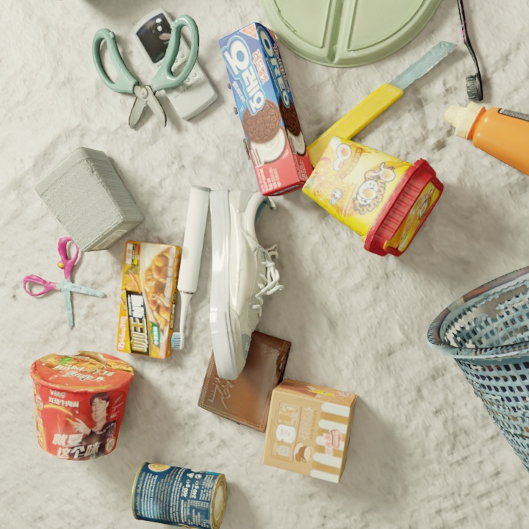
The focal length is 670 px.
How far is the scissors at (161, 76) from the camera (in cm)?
89.5
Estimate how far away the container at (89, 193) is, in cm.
90.9
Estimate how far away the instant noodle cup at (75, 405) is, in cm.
90.2
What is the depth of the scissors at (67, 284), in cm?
96.8
